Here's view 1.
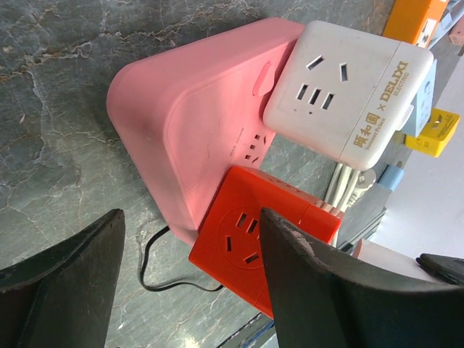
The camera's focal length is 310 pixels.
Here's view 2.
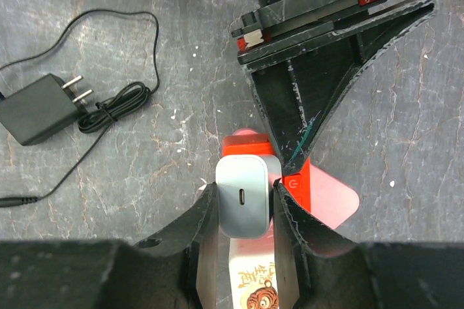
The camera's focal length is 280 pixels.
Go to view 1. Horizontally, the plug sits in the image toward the right.
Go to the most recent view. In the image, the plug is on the left.
